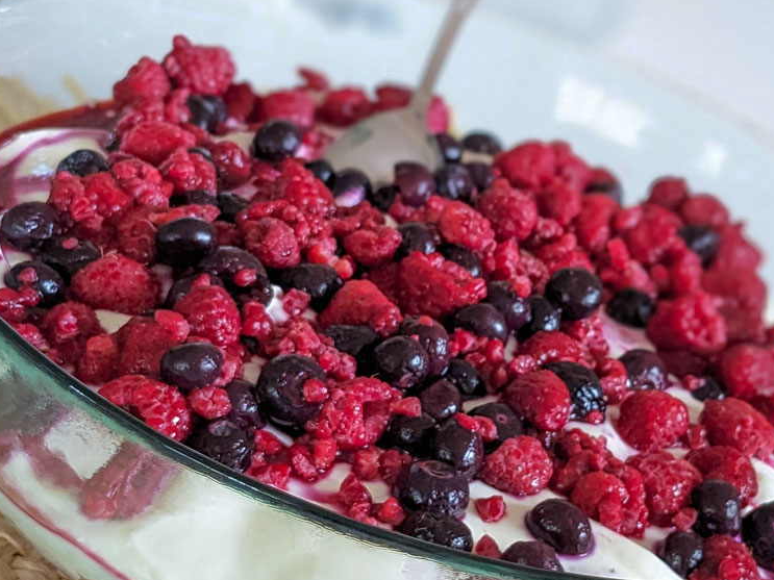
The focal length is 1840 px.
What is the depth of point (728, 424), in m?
0.442
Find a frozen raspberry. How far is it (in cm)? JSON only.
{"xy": [115, 285], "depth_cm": 41.2}
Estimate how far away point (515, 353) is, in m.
0.449
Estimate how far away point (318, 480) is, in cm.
39.0
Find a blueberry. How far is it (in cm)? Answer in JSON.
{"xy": [437, 530], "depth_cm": 37.4}
